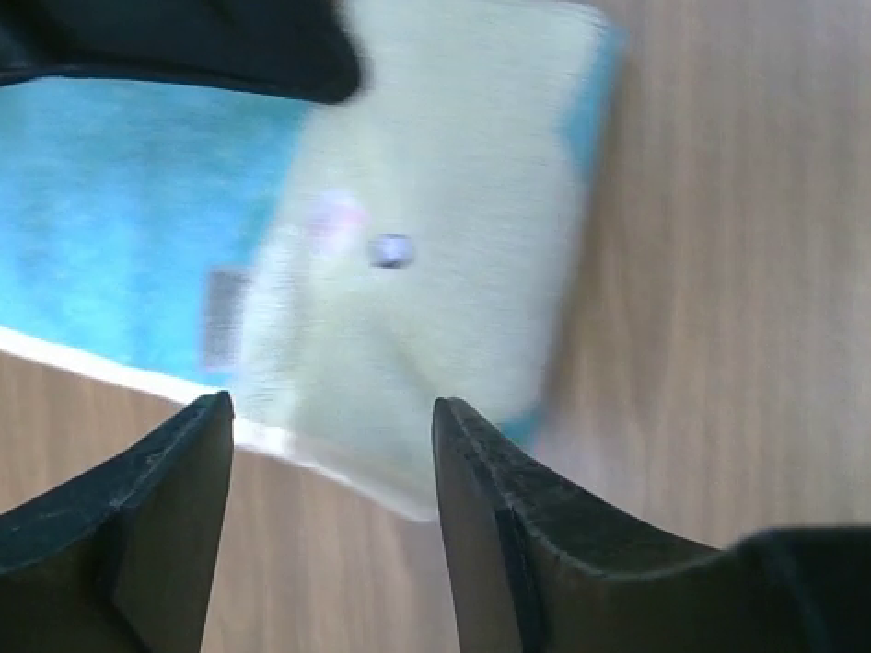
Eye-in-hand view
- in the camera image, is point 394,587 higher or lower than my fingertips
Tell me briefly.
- Point 394,587 is lower in the camera image.
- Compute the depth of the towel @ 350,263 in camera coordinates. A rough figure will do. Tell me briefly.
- 0.20 m.
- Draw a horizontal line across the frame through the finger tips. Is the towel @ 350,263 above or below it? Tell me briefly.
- The towel @ 350,263 appears above the finger tips in the frame.
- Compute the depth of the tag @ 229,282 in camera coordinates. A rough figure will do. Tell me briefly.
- 0.23 m.
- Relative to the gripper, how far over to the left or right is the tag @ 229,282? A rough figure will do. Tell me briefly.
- Roughly 0.04 m left.
